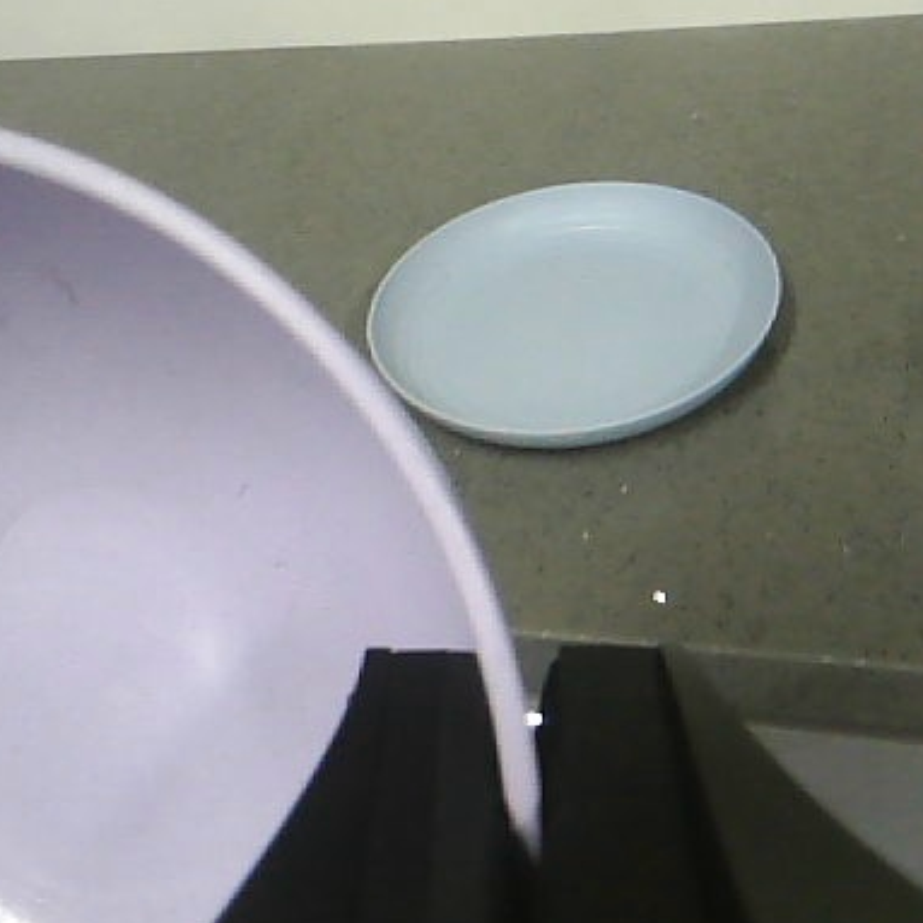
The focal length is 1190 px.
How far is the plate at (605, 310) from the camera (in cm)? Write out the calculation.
Real span ≈ 22.0 cm
Opposite edges: (371, 344), (781, 285)
Span in pixels = sqrt((781 - 371)^2 + (344 - 285)^2) = 414 px
Distance = focal length * real span / span in pixels = 1190 * 22.0 / 414 = 63.2 cm
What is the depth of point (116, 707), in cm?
17.3
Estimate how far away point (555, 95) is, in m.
0.888
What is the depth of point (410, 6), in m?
0.990
